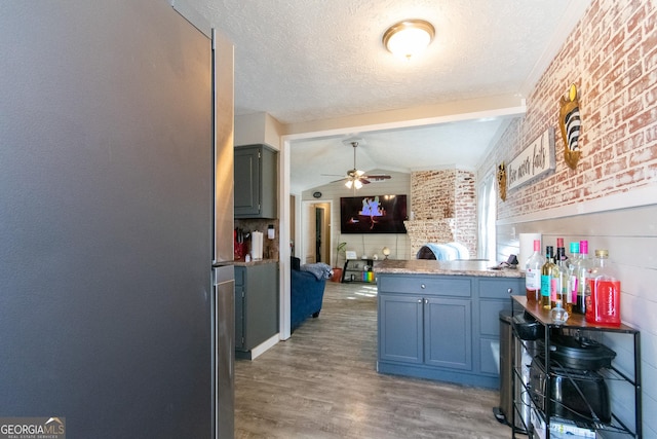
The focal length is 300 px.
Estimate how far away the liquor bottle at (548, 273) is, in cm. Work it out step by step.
Edge pixels: (549, 245), (544, 308)
Physical size: about 35.1 cm
Apparent size = sqrt((549 - 544)^2 + (308 - 245)^2) = 63 px
Distance = focal length * physical size / apparent size = 300 * 35.1 / 63 = 167.1 cm
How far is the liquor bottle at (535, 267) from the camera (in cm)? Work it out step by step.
Edge pixels: (537, 239), (530, 301)
Physical size: about 39.6 cm
Apparent size = sqrt((537 - 530)^2 + (301 - 239)^2) = 62 px
Distance = focal length * physical size / apparent size = 300 * 39.6 / 62 = 191.6 cm
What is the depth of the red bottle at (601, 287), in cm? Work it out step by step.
Edge pixels: (603, 249), (603, 325)
Physical size: about 34.7 cm
Apparent size = 325 - 249 = 76 px
Distance = focal length * physical size / apparent size = 300 * 34.7 / 76 = 137.0 cm
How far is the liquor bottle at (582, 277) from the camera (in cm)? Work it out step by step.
Edge pixels: (586, 240), (580, 313)
Physical size: about 37.4 cm
Apparent size = sqrt((586 - 580)^2 + (313 - 240)^2) = 73 px
Distance = focal length * physical size / apparent size = 300 * 37.4 / 73 = 153.7 cm
